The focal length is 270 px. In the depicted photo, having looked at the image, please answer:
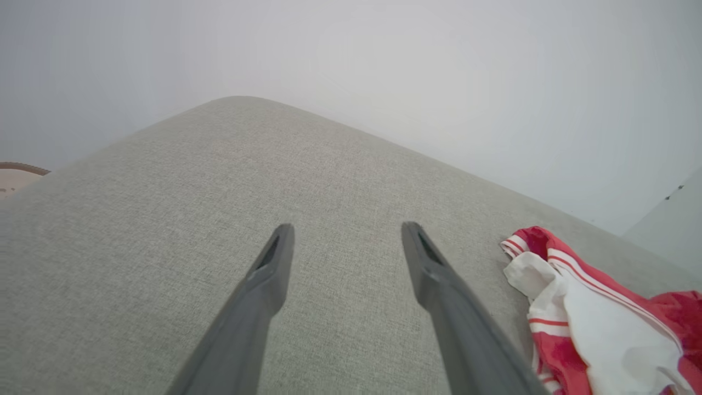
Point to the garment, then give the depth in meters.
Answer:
(592,306), 0.234 meters

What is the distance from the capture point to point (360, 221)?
0.276 metres

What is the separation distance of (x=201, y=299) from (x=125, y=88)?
2.385 feet

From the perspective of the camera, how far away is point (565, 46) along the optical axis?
19.81 inches

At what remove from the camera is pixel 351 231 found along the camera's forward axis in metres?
0.265

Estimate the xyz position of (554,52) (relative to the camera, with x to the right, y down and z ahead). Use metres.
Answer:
(0.396, -0.270, 0.511)

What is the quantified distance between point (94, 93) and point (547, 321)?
976 mm

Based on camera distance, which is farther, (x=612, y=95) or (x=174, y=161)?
(x=612, y=95)

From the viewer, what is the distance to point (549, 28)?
1.606ft

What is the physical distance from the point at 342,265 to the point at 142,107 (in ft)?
2.446

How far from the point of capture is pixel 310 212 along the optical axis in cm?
26.9

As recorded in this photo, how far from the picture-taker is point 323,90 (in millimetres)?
608

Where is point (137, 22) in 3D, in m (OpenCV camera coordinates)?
(-0.459, -0.360, 0.551)

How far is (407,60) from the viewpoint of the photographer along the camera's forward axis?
55.4cm

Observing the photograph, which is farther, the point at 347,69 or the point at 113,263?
the point at 347,69

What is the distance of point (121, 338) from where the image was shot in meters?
0.158

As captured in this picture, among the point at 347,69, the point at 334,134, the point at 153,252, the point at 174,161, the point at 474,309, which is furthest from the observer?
the point at 347,69

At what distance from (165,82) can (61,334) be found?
0.658m
